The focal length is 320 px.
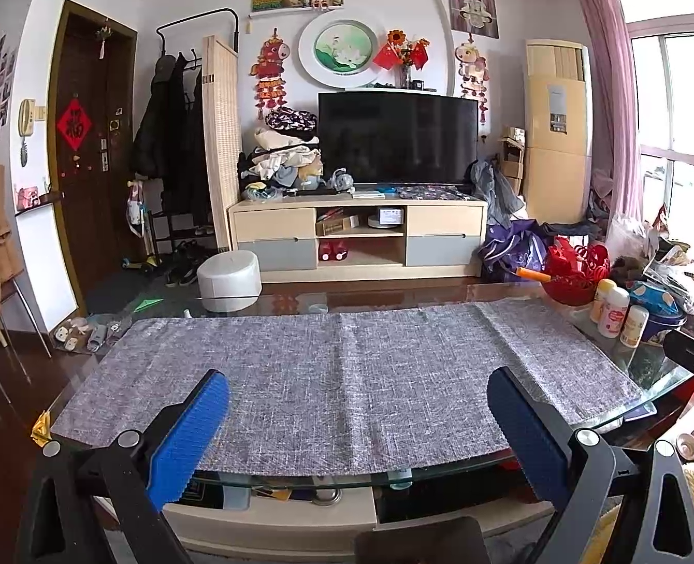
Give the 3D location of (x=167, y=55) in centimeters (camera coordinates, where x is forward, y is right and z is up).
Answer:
(160.9, -133.1, 163.8)

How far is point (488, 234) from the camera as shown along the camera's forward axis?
179.6cm

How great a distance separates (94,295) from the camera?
1.739m

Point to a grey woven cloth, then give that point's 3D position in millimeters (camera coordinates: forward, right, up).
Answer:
[339,373], at (507, -13, -149)

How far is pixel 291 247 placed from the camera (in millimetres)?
1791

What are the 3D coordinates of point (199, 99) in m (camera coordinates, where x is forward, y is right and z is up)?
(1.727, -1.009, 1.224)

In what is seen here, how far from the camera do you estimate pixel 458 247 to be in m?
1.797

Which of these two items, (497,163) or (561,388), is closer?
(561,388)

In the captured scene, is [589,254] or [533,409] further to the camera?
[589,254]

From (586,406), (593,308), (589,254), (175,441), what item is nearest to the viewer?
(175,441)

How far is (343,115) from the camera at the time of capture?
186.9 cm

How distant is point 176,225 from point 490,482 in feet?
7.735

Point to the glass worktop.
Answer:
(77,379)

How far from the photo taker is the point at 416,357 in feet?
1.765

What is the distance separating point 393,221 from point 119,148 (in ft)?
7.129

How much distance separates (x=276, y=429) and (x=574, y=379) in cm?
48.9

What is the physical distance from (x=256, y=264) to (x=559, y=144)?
2018 mm

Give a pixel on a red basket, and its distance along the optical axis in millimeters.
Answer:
[575, 272], 629 millimeters

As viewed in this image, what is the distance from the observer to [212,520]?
380 millimetres

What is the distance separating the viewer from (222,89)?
149.1cm
